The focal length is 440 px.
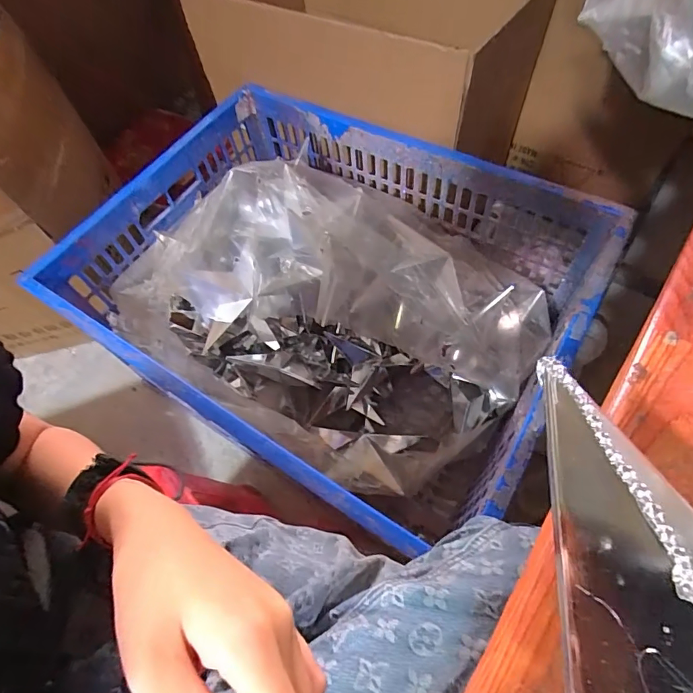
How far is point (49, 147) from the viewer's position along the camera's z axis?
931 millimetres

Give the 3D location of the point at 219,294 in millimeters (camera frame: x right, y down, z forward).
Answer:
(-234, -98, 812)

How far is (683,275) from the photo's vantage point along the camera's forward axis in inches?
10.53

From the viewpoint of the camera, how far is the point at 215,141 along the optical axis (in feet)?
3.049

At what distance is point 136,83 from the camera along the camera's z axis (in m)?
1.323

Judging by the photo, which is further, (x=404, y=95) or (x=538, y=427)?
(x=404, y=95)

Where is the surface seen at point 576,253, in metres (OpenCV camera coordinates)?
(0.418, -0.171, 0.791)

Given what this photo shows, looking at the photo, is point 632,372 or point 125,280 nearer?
point 632,372

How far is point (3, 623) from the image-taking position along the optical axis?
0.224 metres

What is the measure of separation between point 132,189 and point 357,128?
436 millimetres

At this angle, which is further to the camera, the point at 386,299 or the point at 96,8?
the point at 96,8

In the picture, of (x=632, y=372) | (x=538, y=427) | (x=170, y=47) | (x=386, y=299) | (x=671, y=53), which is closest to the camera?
(x=632, y=372)

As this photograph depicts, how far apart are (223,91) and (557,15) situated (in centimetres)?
76.8

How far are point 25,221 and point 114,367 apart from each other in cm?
43.9

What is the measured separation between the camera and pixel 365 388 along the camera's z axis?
3.236 ft

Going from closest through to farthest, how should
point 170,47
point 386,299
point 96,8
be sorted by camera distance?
point 386,299
point 96,8
point 170,47

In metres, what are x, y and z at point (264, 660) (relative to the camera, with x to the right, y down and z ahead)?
(-0.029, 0.112, 0.159)

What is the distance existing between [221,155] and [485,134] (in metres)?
0.849

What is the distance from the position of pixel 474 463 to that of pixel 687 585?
847mm

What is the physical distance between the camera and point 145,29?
1.246 metres

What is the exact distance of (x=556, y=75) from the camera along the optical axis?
3.551ft

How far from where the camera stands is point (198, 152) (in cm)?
91.3

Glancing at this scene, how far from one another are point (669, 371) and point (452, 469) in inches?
29.35
